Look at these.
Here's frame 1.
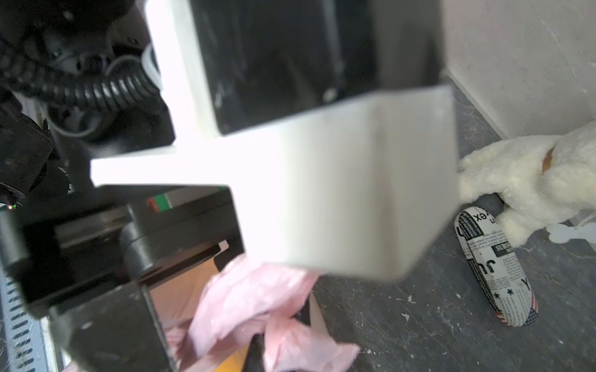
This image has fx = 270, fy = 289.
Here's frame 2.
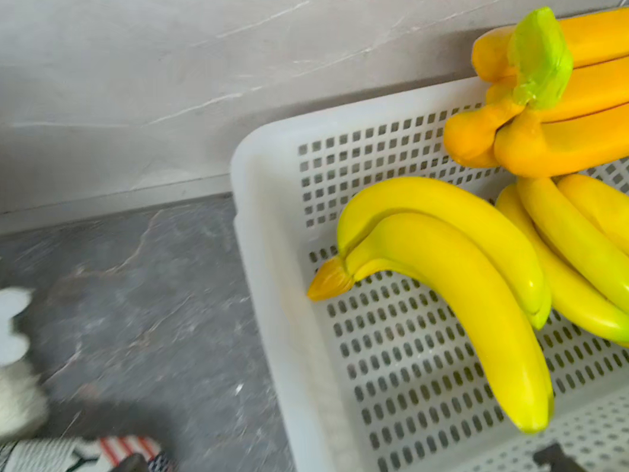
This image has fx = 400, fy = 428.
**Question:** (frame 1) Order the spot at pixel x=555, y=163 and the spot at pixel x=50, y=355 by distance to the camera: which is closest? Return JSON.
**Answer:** {"result": "spot at pixel x=50, y=355"}

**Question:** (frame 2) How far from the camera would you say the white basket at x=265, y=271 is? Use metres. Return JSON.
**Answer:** {"result_m": 0.224}

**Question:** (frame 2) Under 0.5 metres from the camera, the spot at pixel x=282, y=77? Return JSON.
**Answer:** {"result": true}

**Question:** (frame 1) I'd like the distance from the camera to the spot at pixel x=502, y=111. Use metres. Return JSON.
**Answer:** {"result_m": 0.572}

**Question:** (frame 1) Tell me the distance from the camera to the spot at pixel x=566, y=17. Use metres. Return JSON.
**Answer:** {"result_m": 0.458}

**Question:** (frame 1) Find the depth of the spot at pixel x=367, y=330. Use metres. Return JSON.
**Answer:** {"result_m": 0.378}

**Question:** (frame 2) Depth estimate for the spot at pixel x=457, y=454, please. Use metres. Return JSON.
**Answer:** {"result_m": 0.271}

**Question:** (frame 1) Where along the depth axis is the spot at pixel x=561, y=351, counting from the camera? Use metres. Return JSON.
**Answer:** {"result_m": 0.418}

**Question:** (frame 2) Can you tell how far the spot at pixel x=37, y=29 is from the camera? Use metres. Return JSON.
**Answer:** {"result_m": 0.265}

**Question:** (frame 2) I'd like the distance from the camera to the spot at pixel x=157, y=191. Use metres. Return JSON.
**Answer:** {"result_m": 0.376}

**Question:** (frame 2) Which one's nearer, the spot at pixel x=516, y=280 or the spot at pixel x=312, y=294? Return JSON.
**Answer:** {"result": "spot at pixel x=516, y=280"}

